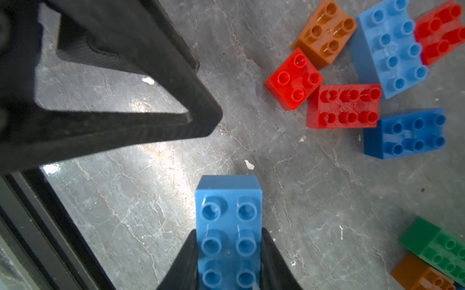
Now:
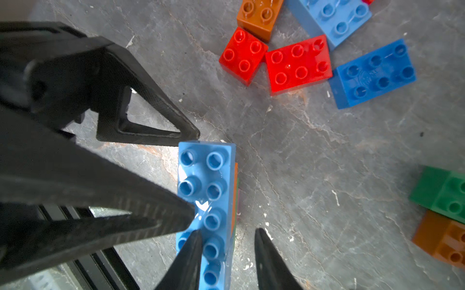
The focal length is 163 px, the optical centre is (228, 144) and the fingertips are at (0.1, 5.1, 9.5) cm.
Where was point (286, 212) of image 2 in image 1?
[294, 239]
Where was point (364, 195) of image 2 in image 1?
[365, 233]
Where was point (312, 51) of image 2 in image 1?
[367, 98]
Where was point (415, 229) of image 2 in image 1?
[395, 265]
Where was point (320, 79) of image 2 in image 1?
[364, 127]
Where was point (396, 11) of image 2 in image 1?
[436, 76]
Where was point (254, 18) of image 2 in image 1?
[318, 45]
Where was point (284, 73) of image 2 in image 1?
[334, 113]
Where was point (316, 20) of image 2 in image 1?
[376, 67]
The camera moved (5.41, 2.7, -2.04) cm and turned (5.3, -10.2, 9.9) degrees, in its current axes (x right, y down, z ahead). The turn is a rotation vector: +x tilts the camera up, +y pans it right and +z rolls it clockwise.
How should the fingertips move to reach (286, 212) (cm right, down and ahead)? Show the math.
Match in image 1: (294, 239)
Lens distortion: small
With the camera's turn undone = (294, 239) rotated by (-5.3, 10.2, -9.9) degrees = (357, 254)
Disparity in x = 357 - 286 = 71 px
Pixels from centre = 357 - 228 = 129 px
Depth = (focal length · move right - pixels from centre · move ahead) / disparity = (163 · 5.41 - 129 · (-2.04)) / 71 = (881.83 - (-263.16)) / 71 = 1144.99 / 71 = 16.1 cm
Right of the camera ≈ 5.7 cm
Down from the camera ≈ 6.2 cm
Offset = (right, down, depth) - fingertips = (5.7, 6.2, 16.1) - (0.1, 5.1, 9.5) = (5.6, 1.1, 6.6) cm
If I closed now, would that point be between the fingertips? no
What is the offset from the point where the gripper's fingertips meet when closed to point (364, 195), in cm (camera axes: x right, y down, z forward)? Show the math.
Match in image 1: (365, 233)
Lens distortion: small
With the camera's turn undone = (365, 233) rotated by (-5.3, 10.2, -9.9) degrees = (455, 240)
Disparity in x = 455 - 364 = 91 px
Pixels from centre = 455 - 228 = 227 px
Depth = (focal length · move right - pixels from centre · move ahead) / disparity = (163 · 5.41 - 227 · (-2.04)) / 91 = (881.83 - (-463.08)) / 91 = 1344.91 / 91 = 14.8 cm
Right of the camera ≈ 12.5 cm
Down from the camera ≈ 4.3 cm
Offset = (right, down, depth) - fingertips = (12.5, 4.3, 14.8) - (0.1, 5.1, 9.5) = (12.4, -0.8, 5.3) cm
If I closed now, would that point be between the fingertips? no
